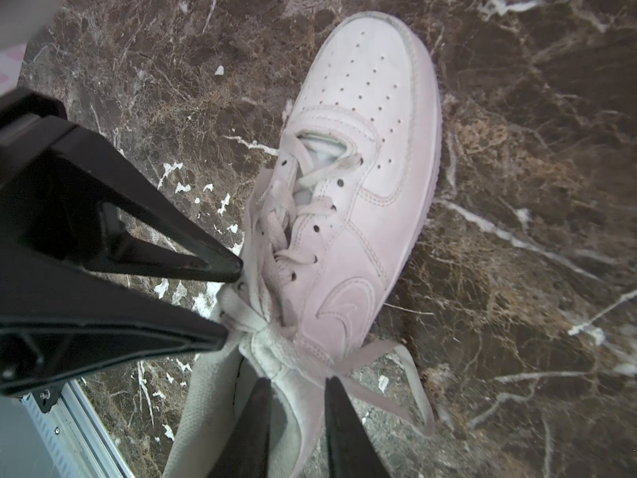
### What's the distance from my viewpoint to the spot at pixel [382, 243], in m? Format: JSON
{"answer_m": 0.151}

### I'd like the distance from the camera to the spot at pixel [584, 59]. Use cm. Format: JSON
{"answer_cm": 16.1}

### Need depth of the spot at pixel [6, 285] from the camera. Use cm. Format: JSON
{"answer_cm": 6.1}

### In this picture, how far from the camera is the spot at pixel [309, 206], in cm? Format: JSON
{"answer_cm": 13.6}

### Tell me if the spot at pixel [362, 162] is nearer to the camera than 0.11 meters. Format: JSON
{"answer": false}

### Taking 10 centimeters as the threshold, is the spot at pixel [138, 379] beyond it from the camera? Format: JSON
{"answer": true}

